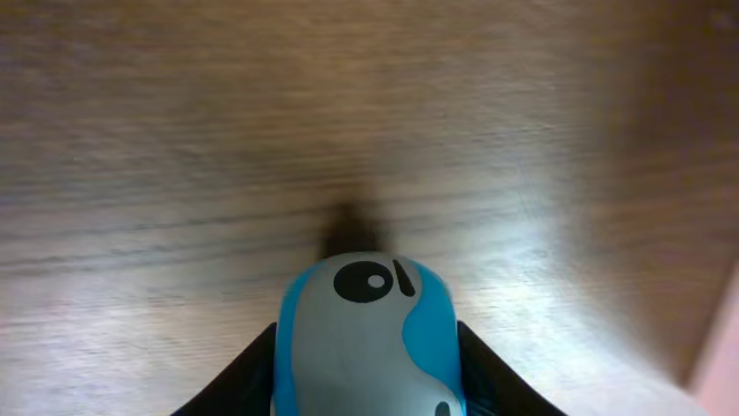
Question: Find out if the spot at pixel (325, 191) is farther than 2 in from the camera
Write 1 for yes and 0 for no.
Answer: 1

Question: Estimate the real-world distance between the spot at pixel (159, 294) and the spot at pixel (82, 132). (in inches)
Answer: Roughly 2.1 in

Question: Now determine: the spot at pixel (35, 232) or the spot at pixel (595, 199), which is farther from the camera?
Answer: The spot at pixel (595, 199)

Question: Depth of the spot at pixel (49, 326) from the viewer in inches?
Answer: Roughly 4.7 in

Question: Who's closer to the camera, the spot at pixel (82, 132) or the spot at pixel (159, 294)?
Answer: The spot at pixel (82, 132)

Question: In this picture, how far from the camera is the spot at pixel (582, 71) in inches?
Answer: Roughly 4.4 in

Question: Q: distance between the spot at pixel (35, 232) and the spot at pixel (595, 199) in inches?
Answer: Roughly 6.9 in

